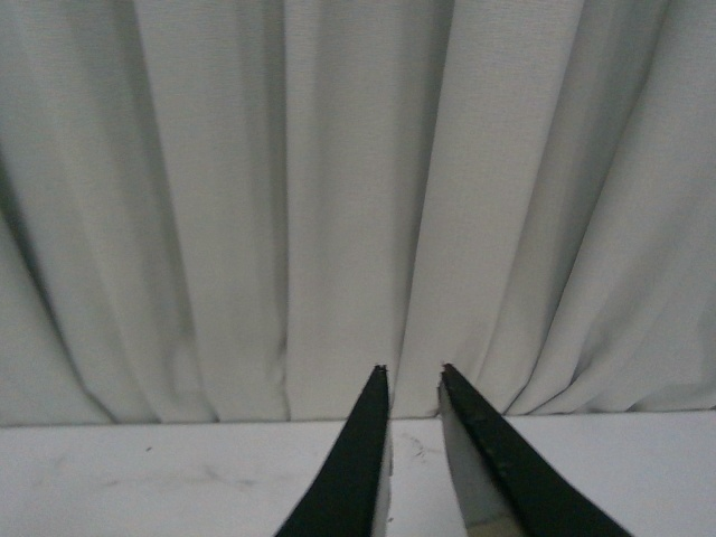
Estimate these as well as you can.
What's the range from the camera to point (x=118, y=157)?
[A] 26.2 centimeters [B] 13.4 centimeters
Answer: [A]
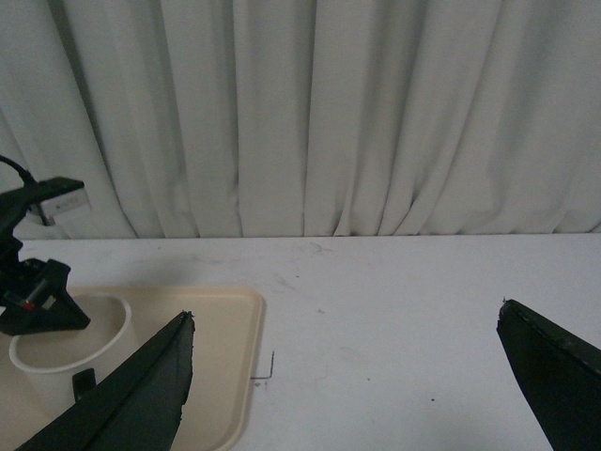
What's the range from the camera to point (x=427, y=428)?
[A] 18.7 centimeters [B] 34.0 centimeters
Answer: [B]
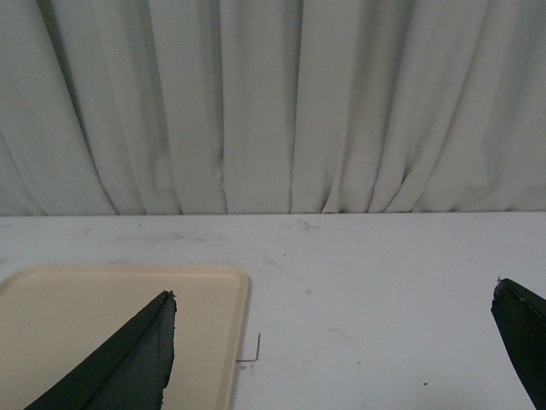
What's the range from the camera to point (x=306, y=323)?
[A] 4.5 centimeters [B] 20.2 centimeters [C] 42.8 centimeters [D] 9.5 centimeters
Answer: [C]
